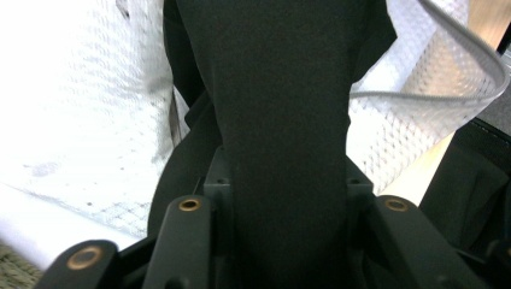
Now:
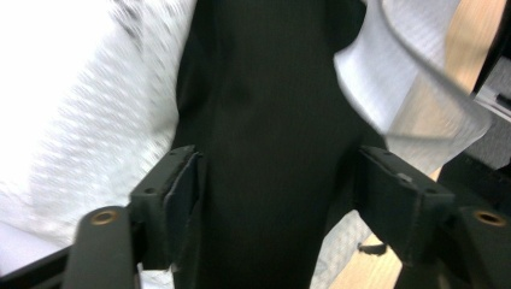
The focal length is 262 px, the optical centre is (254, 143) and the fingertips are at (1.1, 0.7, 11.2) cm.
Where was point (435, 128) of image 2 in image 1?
[450, 91]
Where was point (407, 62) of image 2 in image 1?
[427, 16]
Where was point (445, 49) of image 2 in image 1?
[469, 3]
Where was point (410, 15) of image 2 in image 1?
out of view
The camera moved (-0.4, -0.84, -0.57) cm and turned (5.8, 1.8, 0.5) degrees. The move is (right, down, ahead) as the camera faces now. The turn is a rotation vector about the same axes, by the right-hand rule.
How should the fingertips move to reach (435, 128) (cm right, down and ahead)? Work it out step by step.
In image 1: (450, 91)
Lens distortion: small
With the camera's turn undone = (450, 91) rotated by (-5.8, -1.8, -0.5) degrees = (434, 117)
Shift in y = 117 - 128 = -11 px
Pixels from centre = 117 - 143 = -26 px
Depth = (focal length * move down - pixels from centre * move ahead) / shift = (262 * (-0.84) - (-26) * (-0.57)) / (-11) = (-220.08 - 14.82) / (-11) = -234.9 / (-11) = 21.4 cm
Right of the camera ~ 15.0 cm
Down from the camera ~ -1.3 cm
Offset = (right, down, depth) - fingertips = (15.0, -1.3, 21.4) - (1.1, 0.7, 11.2) = (13.9, -2.0, 10.2) cm
Between the fingers? no
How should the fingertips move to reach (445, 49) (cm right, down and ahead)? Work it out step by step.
In image 1: (469, 3)
Lens distortion: small
With the camera's turn undone = (469, 3) rotated by (-5.8, -1.8, -0.5) degrees = (445, 37)
Shift in y = 37 - 49 = -12 px
Pixels from centre = 37 - 143 = -106 px
Depth = (focal length * move down - pixels from centre * move ahead) / shift = (262 * (-0.84) - (-106) * (-0.57)) / (-12) = (-220.08 - 60.42) / (-12) = -280.5 / (-12) = 23.4 cm
Right of the camera ~ 17.3 cm
Down from the camera ~ -8.5 cm
Offset = (right, down, depth) - fingertips = (17.3, -8.5, 23.4) - (1.1, 0.7, 11.2) = (16.2, -9.2, 12.2) cm
Between the fingers? no
